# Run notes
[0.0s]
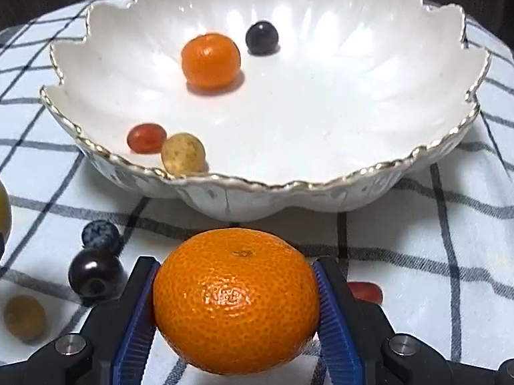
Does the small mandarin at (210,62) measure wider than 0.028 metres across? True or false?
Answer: True.
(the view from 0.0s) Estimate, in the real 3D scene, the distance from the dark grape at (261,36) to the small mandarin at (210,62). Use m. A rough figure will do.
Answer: Approx. 0.06 metres.
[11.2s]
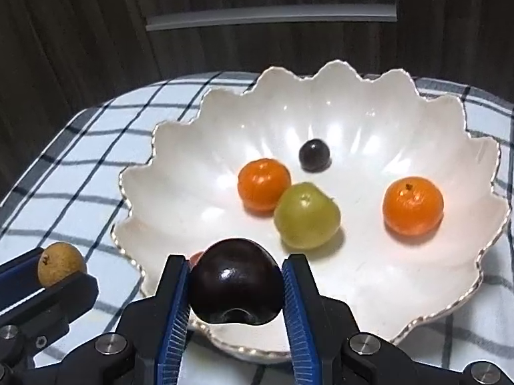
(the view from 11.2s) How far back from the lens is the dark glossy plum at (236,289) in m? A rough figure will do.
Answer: Approx. 0.11 metres.
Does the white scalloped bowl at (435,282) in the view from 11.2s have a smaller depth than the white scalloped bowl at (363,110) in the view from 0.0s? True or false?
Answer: True.
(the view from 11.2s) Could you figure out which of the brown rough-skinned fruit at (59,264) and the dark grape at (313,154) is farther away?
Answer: The dark grape.
